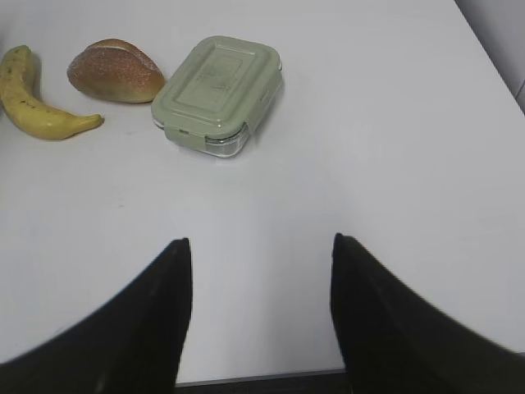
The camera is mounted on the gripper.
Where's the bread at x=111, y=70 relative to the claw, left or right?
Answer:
Left
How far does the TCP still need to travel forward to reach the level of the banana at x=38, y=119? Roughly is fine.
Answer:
13 in
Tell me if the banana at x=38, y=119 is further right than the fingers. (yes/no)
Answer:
No
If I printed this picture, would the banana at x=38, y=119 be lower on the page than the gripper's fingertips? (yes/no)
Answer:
No
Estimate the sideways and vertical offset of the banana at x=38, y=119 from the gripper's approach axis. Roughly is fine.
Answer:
9 in to the left, then 2 in down
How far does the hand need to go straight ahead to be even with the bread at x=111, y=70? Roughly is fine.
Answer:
14 in
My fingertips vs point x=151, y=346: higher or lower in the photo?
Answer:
Higher
